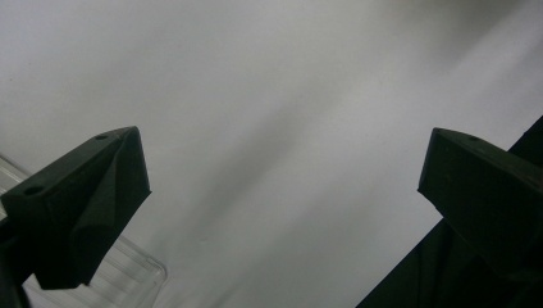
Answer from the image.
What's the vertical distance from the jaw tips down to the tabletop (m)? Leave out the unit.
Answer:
0.066
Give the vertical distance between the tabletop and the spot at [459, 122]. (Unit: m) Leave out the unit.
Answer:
0.000
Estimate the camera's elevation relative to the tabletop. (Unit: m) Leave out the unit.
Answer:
0.172
